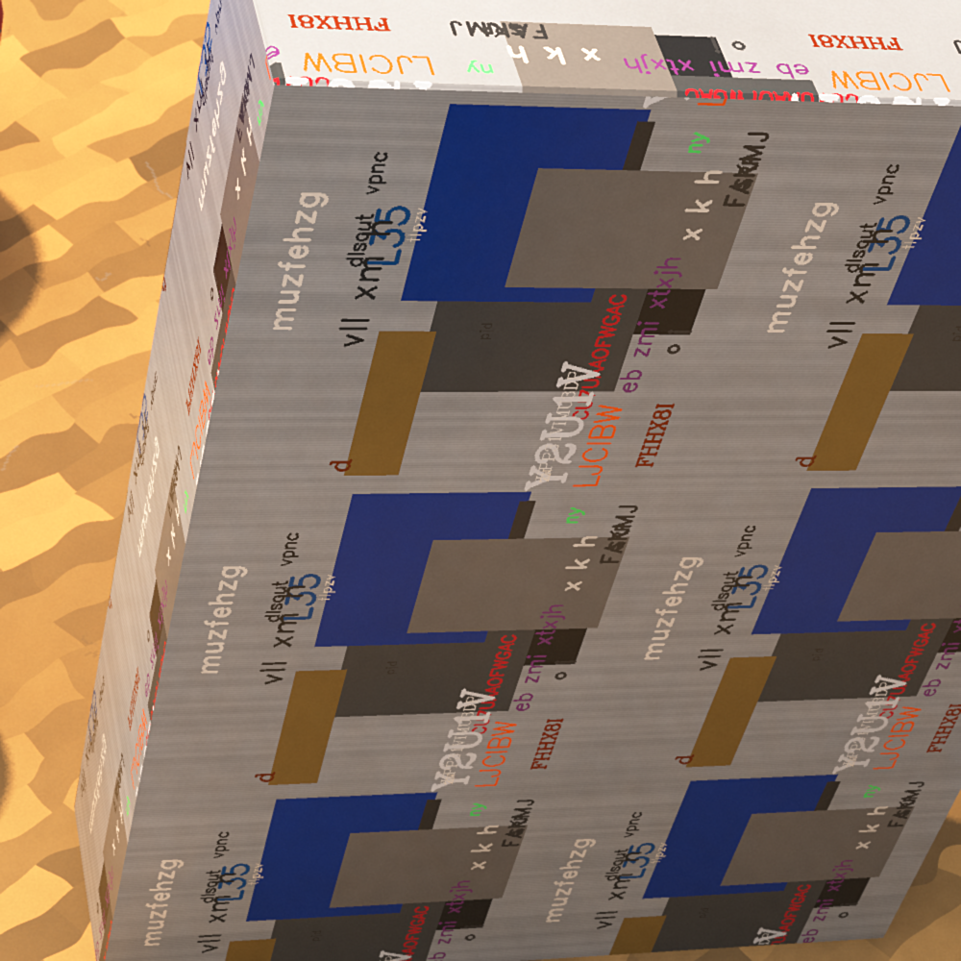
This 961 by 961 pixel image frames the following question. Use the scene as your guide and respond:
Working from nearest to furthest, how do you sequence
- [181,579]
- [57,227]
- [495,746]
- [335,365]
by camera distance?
[335,365] → [181,579] → [495,746] → [57,227]

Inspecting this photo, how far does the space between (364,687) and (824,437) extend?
11.0 cm

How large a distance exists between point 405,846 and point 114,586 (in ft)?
0.288

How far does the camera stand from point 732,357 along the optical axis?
0.543m

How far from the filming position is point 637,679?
61.1cm

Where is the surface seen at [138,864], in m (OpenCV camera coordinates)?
(-0.075, 0.085, 0.622)

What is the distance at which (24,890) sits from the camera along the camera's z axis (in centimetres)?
66.9

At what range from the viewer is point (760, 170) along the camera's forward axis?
0.508 metres

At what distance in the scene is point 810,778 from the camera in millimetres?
653

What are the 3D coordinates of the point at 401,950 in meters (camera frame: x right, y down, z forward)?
(-0.019, 0.111, 0.669)

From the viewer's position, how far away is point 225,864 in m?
0.629

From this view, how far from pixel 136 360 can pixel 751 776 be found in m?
0.246

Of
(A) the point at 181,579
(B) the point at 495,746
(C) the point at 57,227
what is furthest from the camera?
(C) the point at 57,227

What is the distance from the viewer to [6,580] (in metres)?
0.735

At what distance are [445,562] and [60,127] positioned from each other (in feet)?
1.138

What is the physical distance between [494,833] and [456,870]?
0.58 inches

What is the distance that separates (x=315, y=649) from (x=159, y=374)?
0.065 metres

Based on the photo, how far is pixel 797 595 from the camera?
60.1 cm

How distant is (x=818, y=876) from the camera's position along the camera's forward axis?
0.684m

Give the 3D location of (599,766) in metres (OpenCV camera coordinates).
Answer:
(0.027, 0.064, 0.631)

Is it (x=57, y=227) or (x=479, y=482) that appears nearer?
(x=479, y=482)

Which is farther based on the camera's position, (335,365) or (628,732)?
(628,732)
